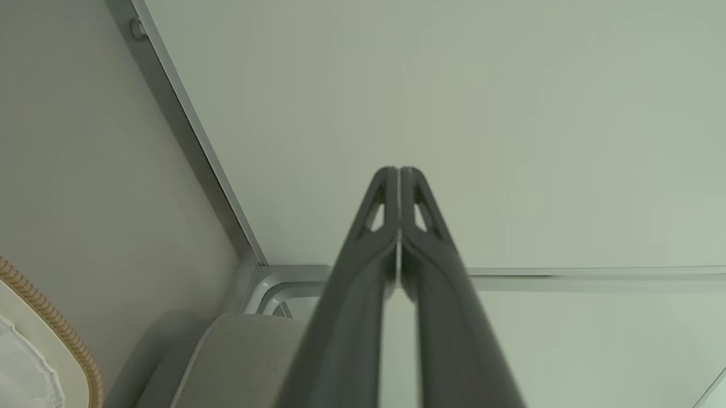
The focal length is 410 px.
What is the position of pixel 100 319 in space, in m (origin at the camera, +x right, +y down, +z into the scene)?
(-0.389, 0.171, 0.632)

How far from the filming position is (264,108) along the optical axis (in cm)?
68.0

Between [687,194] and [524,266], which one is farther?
[524,266]

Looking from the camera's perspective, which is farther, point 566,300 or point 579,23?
point 566,300

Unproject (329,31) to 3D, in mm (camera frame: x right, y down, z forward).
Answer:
(-48, -254, 566)

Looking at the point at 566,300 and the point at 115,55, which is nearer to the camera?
the point at 115,55

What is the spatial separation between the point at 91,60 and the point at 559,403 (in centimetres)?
147.3

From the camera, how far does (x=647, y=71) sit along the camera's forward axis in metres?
0.52

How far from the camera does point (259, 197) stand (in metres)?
0.84

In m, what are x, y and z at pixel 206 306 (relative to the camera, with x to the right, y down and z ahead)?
(-0.329, 0.214, 0.898)

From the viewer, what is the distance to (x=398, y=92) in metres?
0.62

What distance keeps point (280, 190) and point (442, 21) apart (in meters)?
0.46

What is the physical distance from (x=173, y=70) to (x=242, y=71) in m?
0.12

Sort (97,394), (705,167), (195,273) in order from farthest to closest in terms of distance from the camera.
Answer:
1. (195,273)
2. (705,167)
3. (97,394)

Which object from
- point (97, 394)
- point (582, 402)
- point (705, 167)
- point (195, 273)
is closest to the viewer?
point (97, 394)

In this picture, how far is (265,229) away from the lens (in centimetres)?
90.6

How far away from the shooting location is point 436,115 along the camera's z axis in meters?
0.64

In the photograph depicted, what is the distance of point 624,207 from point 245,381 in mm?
697

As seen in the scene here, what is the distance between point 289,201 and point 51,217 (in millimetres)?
389

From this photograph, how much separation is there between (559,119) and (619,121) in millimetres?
90

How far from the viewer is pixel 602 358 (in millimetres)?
1038

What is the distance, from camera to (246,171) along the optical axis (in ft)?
2.58

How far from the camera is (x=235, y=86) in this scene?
655mm
